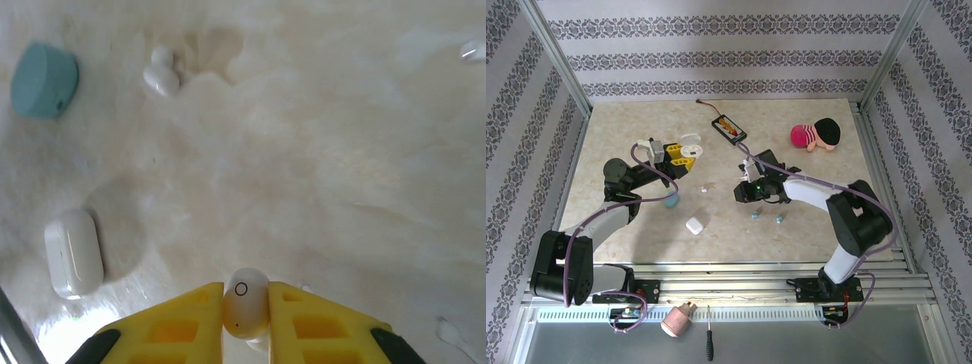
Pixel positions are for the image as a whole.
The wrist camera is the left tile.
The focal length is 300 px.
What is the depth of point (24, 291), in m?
0.271
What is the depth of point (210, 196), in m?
0.158
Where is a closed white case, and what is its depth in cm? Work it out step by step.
Pixel: (73, 252)
Edge pixels: (66, 211), (81, 297)
Span in the image = √((81 − 66)² + (297 − 211)²) = 87 px
True span ≈ 5.8 cm
Distance = focal length × true span / span in the image = 300 × 5.8 / 87 = 20.0 cm
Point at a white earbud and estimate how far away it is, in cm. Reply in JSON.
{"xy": [244, 307], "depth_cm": 8.7}
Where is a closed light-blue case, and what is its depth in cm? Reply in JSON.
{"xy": [43, 80], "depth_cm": 20.0}
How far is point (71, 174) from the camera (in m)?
0.227
